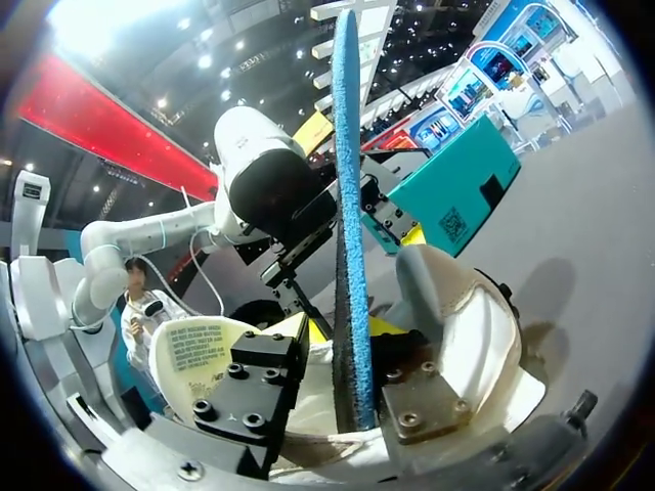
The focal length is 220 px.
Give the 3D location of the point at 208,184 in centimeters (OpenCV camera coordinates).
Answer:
(-397.2, -163.8, 602.0)

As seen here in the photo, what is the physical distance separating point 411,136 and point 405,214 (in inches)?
311.65

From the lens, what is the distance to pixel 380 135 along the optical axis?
23.175ft

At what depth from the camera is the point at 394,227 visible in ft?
0.514

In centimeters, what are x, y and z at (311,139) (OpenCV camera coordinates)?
(-68.4, -317.3, 666.5)

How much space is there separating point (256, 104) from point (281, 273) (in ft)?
22.199

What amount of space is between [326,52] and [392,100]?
332.5 cm

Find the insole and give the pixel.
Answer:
[348, 204]

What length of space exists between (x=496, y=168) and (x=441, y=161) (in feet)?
0.457

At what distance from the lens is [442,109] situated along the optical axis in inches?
243.28

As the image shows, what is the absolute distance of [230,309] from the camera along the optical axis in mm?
2395

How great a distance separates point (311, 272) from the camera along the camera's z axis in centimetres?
256.4

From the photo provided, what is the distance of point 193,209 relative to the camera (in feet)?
1.888

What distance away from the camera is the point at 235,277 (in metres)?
2.492

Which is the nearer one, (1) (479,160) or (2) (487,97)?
(1) (479,160)

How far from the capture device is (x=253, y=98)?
5.036m

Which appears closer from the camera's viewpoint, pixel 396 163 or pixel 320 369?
pixel 320 369

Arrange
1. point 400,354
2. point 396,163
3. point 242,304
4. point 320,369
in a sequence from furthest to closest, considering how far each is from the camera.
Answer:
point 396,163 > point 242,304 > point 320,369 > point 400,354
